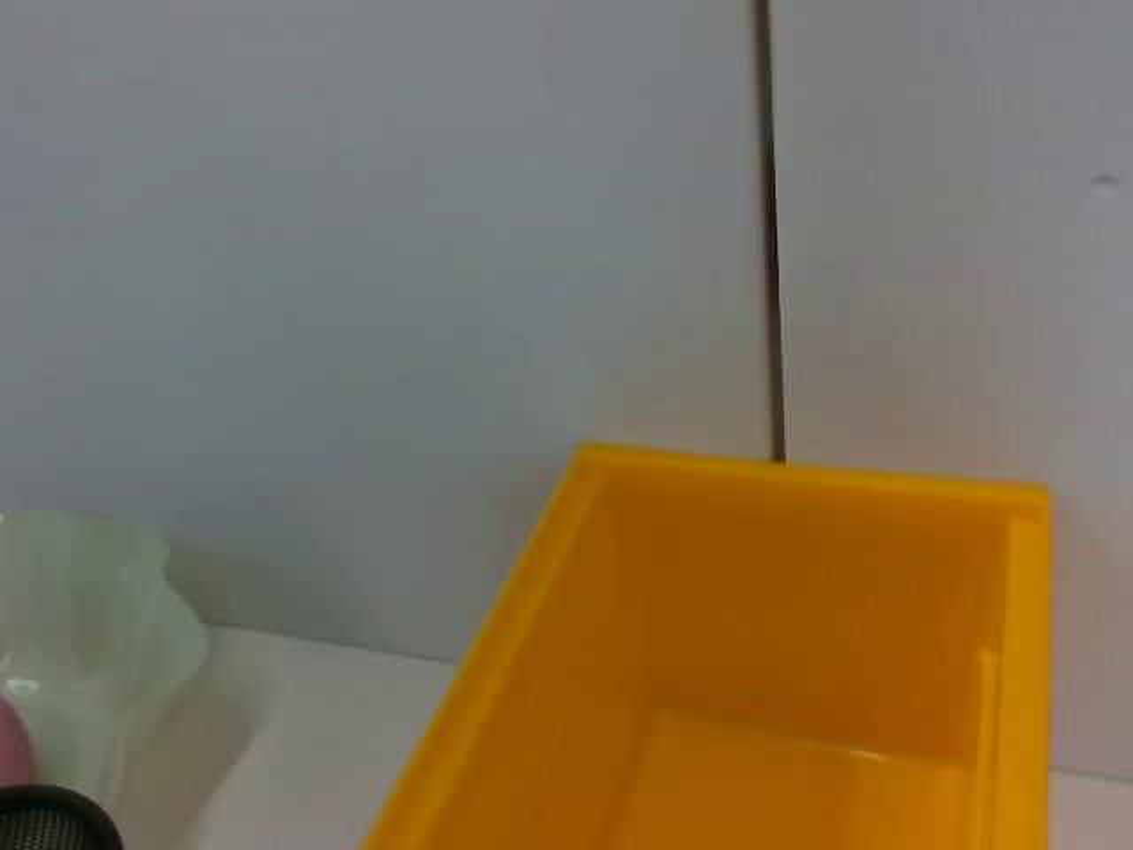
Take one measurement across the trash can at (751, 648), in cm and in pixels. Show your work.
Real span ≈ 14.4 cm
Edge pixels: (471, 648), (1050, 648)
Span in pixels = 1050 − 471 = 579 px
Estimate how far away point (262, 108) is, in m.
0.310
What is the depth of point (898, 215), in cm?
27.3
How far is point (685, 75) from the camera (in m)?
0.262
